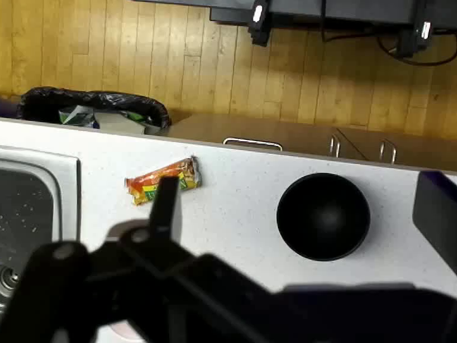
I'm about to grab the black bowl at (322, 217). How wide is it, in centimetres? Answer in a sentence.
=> The black bowl at (322, 217) is roughly 13 cm across.
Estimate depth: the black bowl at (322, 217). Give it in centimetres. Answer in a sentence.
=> The black bowl at (322, 217) is at a depth of 64 cm.
